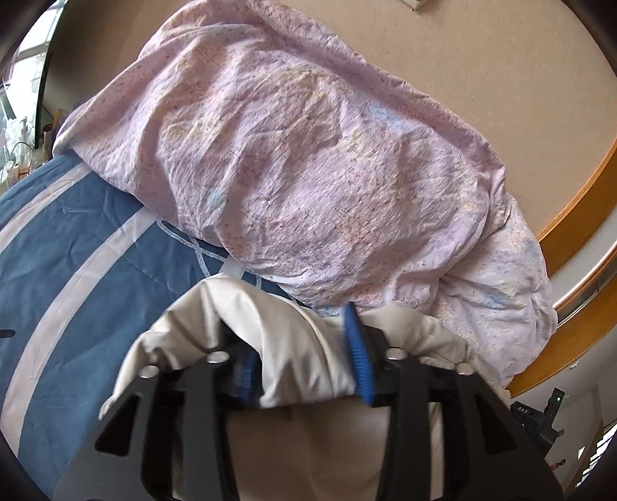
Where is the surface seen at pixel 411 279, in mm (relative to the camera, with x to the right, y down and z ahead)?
(132, 36, 279)

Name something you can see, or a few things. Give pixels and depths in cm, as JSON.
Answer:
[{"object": "crumpled lilac floral case", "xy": [293, 162], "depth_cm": 21.7}]

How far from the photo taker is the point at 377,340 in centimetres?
8.6

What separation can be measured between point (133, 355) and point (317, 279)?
203 millimetres

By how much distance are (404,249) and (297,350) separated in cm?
21.9

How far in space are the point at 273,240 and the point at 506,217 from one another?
364 mm

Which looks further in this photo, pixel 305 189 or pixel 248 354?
pixel 305 189

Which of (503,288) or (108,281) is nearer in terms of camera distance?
(108,281)

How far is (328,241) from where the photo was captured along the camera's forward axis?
0.23m

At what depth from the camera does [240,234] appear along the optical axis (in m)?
0.24

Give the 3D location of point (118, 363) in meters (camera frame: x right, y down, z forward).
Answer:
(-0.160, 0.096, 0.136)

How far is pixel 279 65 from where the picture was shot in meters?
0.20

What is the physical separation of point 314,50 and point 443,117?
0.17m

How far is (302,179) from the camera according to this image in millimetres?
222

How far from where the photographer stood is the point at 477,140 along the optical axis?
0.759ft

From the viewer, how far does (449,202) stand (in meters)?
0.25

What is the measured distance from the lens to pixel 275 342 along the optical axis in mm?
78

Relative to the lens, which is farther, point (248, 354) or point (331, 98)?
point (331, 98)
